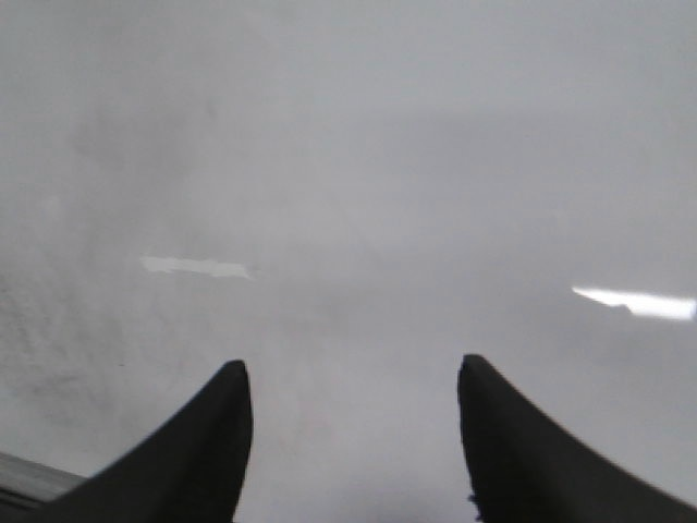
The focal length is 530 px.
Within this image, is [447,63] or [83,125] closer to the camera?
[447,63]

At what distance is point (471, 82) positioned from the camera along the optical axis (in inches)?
8.86

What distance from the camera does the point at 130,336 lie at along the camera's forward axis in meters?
0.293

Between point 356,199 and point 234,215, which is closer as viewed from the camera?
point 356,199

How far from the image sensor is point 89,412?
30.5 centimetres

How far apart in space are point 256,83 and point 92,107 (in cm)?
10.0

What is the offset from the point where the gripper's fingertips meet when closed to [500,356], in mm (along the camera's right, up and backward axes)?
(63, -14, -114)

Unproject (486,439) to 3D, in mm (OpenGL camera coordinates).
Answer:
(23, -33, -93)

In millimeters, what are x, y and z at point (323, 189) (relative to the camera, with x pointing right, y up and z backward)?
(-14, 29, -251)

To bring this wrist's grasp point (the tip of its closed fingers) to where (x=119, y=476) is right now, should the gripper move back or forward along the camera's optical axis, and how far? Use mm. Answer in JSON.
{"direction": "back", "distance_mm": 41}

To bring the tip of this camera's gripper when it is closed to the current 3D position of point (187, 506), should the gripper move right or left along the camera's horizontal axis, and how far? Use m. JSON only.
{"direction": "left", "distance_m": 0.025}

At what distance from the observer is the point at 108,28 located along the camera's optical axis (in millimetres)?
281

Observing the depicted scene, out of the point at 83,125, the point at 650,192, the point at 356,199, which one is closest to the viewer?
the point at 650,192

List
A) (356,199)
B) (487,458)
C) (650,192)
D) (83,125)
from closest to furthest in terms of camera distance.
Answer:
(487,458) → (650,192) → (356,199) → (83,125)

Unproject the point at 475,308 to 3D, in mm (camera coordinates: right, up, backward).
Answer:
(54, -26, -233)

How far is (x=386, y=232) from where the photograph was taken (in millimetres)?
243

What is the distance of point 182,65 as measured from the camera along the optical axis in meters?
0.269

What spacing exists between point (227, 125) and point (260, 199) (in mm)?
41

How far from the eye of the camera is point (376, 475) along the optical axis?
0.253m

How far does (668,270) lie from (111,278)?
26.9 centimetres

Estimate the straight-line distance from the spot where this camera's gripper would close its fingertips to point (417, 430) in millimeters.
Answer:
141

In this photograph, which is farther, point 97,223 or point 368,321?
point 97,223

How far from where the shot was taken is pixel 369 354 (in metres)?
0.250

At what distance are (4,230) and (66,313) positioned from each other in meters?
0.064

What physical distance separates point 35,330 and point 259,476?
0.524 feet

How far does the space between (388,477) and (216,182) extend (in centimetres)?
16.5

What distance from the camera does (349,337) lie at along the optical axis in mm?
252
